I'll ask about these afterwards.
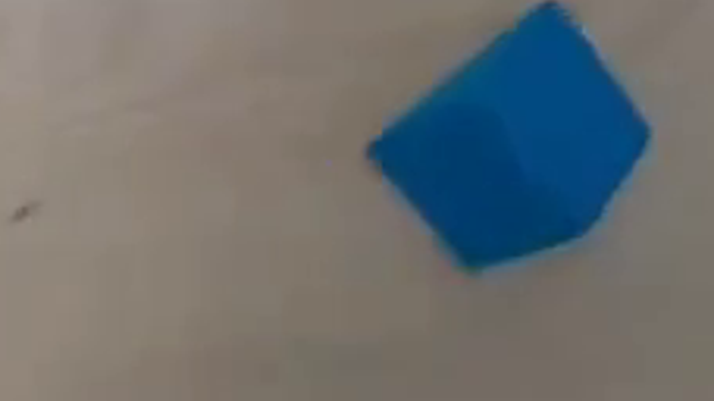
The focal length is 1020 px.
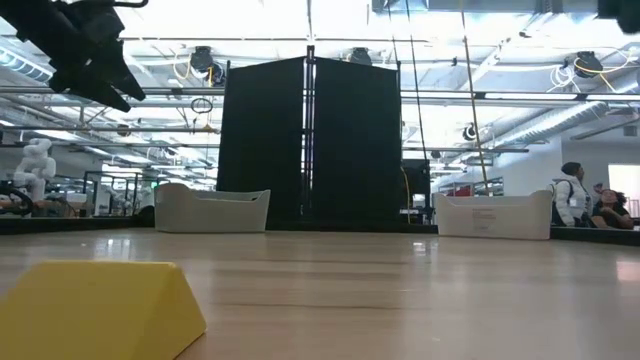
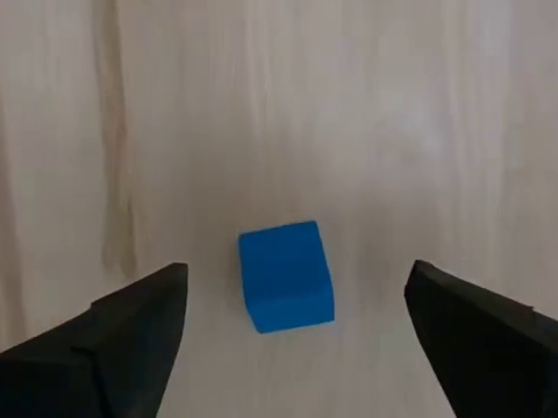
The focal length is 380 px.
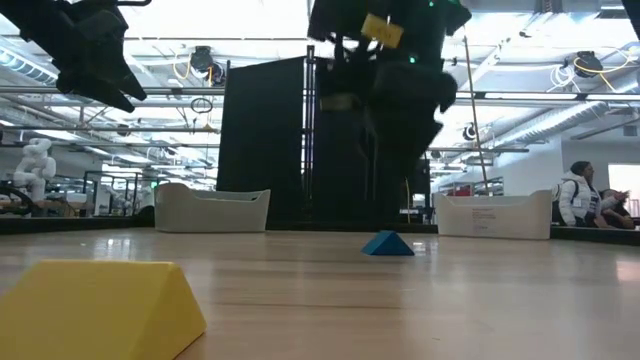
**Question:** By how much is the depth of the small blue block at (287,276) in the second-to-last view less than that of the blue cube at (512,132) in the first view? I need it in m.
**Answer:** 0.043 m.

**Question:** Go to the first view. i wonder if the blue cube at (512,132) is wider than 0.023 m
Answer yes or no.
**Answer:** Yes.

